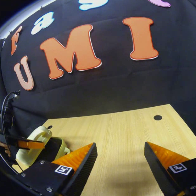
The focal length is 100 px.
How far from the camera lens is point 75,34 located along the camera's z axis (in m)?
0.448

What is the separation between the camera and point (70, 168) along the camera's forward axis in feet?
0.241

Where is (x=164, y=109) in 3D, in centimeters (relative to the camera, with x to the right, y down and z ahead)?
(43.3, 8.8, 55.6)

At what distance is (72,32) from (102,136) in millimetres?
692

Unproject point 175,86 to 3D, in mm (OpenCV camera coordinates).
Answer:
(493, -89, 508)

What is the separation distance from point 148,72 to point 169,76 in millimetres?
143

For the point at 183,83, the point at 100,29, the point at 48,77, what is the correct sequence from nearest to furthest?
the point at 100,29
the point at 183,83
the point at 48,77

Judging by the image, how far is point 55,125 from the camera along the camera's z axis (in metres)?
0.780

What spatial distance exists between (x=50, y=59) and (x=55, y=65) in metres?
0.064

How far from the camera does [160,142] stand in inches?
13.87

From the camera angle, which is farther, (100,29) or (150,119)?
(150,119)

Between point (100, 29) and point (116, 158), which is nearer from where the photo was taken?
point (116, 158)

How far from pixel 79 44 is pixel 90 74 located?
213mm

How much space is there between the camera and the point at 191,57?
1.207 ft

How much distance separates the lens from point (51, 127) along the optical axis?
780mm

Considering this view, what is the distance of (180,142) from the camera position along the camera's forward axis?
0.965 ft

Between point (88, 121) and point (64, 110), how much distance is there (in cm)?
22.5

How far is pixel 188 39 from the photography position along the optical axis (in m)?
0.306

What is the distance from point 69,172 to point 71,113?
0.751 metres

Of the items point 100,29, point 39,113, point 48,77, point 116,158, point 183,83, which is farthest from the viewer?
point 39,113

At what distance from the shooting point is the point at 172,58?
1.380 feet

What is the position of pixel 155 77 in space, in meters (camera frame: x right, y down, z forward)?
(0.335, -0.142, 0.512)

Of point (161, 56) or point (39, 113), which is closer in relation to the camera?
point (161, 56)
